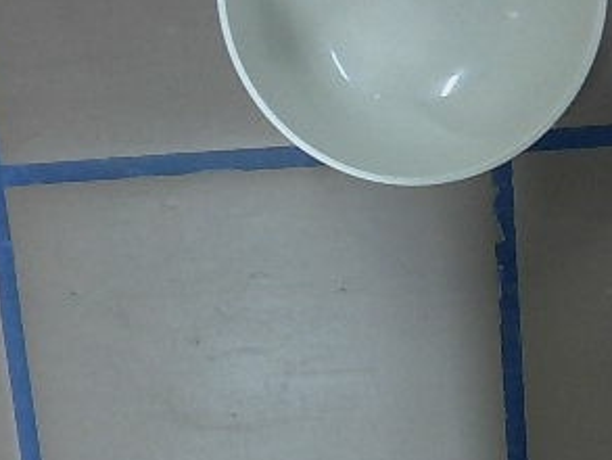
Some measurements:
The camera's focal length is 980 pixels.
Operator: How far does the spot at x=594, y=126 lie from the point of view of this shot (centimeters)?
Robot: approximately 45 centimeters
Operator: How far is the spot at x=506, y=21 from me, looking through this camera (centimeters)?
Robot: approximately 44 centimeters
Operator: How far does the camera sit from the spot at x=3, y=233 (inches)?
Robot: approximately 20 inches
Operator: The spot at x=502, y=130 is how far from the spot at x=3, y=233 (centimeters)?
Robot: approximately 25 centimeters
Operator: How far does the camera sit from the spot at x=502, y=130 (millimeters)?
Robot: approximately 416 millimeters
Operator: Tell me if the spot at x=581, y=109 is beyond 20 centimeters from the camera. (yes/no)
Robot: yes
